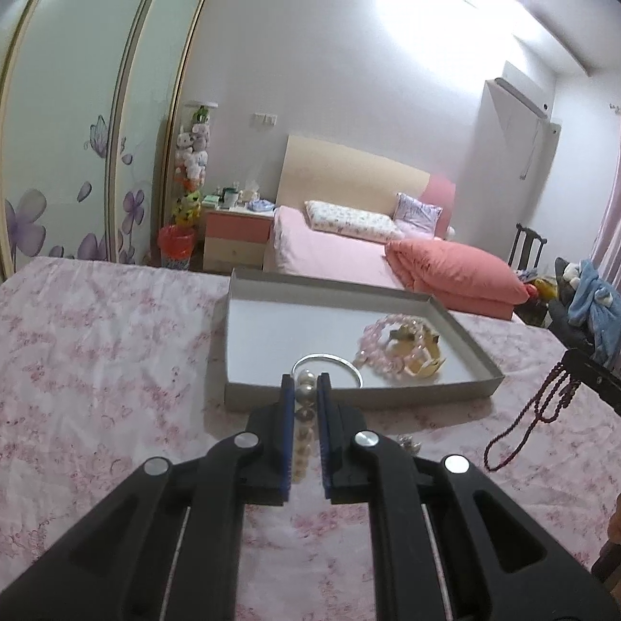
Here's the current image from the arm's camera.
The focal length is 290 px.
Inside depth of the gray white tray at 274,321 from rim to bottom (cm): 3 cm
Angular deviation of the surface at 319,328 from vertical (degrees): 90°
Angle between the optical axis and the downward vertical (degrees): 60°
